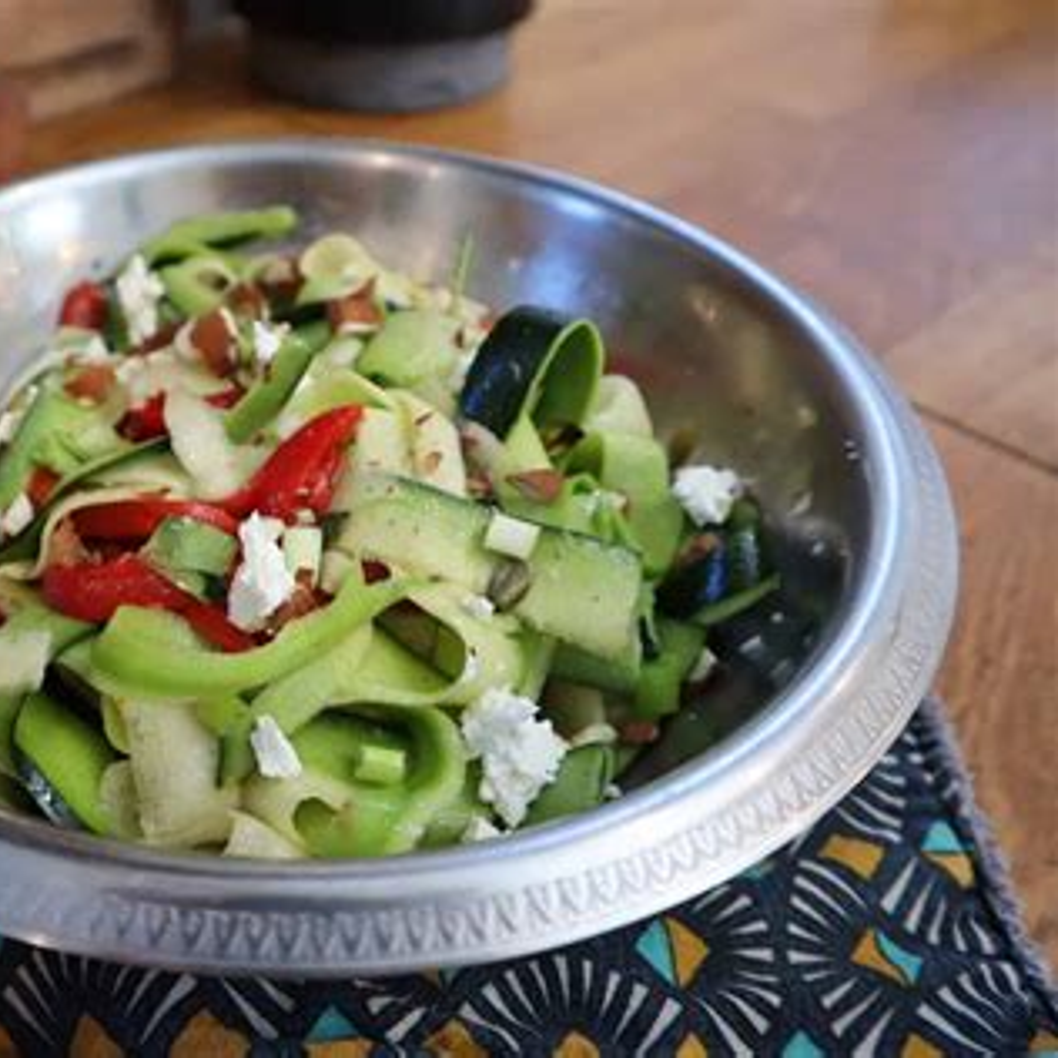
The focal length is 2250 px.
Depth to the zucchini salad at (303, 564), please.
50.8cm.
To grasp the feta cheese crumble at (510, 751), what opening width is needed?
2.1cm.
